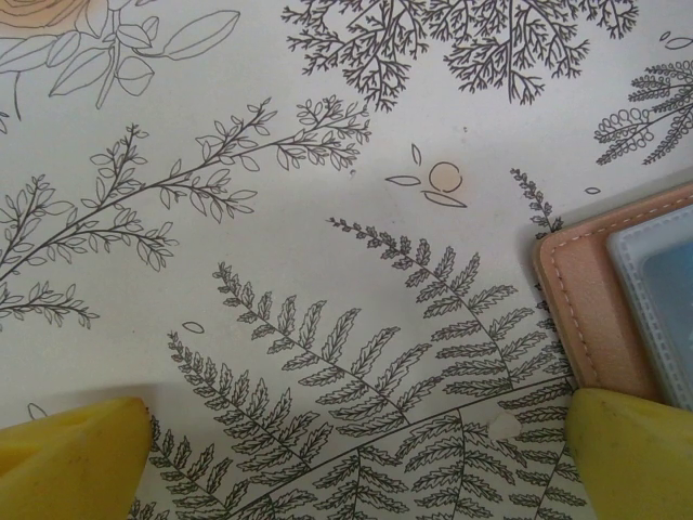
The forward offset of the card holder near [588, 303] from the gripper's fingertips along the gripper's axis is 1 cm.
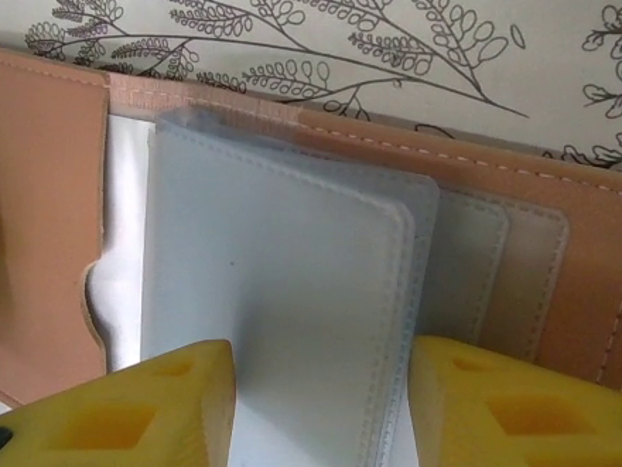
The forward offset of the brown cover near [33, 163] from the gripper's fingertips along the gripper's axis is 5 cm.
